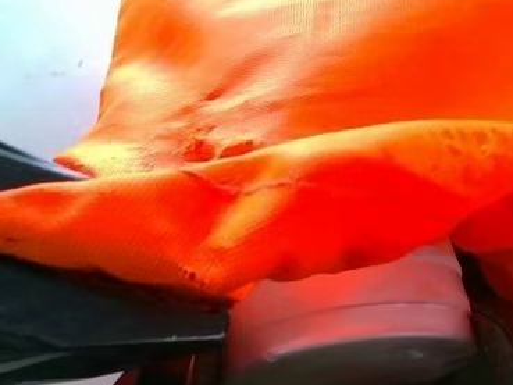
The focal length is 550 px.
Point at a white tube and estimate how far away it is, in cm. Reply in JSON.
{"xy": [348, 318], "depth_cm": 6.8}
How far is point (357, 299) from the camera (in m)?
0.069
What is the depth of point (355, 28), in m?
0.073
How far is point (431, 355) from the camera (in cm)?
7.5
